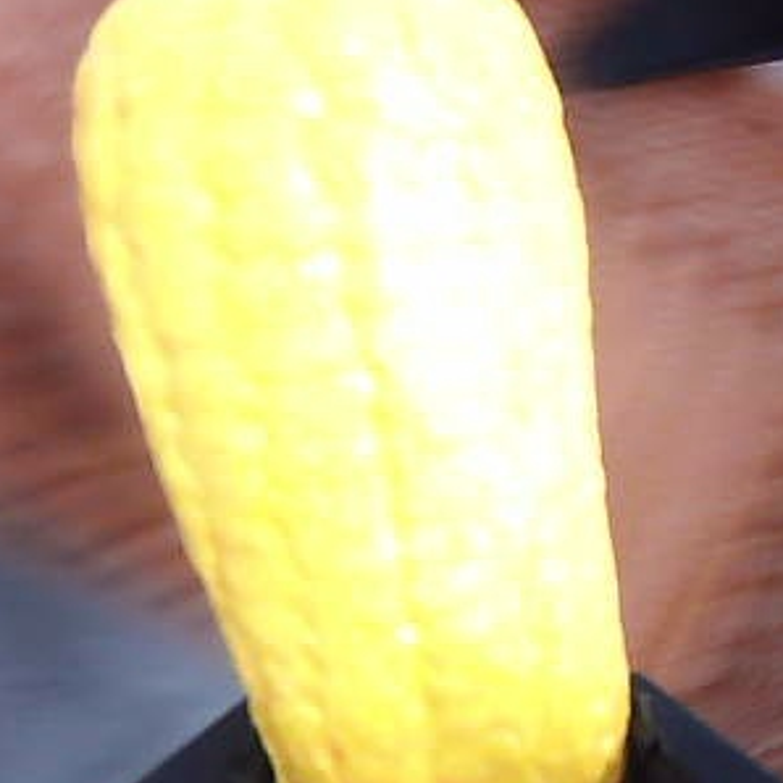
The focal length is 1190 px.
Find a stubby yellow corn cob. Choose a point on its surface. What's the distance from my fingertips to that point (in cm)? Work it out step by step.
Where the fingertips would meet: pixel (455, 719), depth: about 13.3 cm
Stubby yellow corn cob: pixel (327, 179), depth: about 10.5 cm
Forward = object depth - fingertip depth = 10.5 - 13.3 = -2.8 cm
Right of the fingertips: about -1.1 cm
Down from the fingertips: about -5.3 cm
Distance = sqrt(forward^2 + right^2 + down^2) = sqrt((-2.8)^2 + (-1.1)^2 + (-5.3)^2) = 6.1 cm
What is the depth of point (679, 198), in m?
0.419
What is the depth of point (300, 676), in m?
0.127
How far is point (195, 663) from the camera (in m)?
0.407
